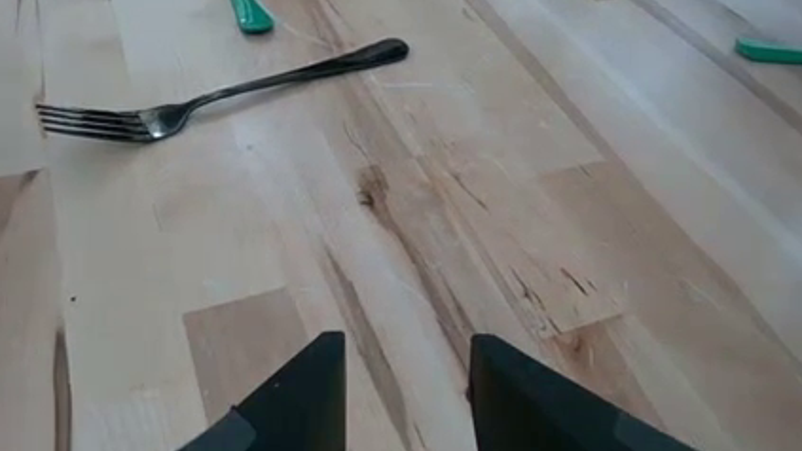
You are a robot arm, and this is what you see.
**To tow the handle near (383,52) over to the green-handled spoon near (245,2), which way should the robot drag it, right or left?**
Left.

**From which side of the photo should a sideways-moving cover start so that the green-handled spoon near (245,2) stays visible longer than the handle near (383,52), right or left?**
Right.

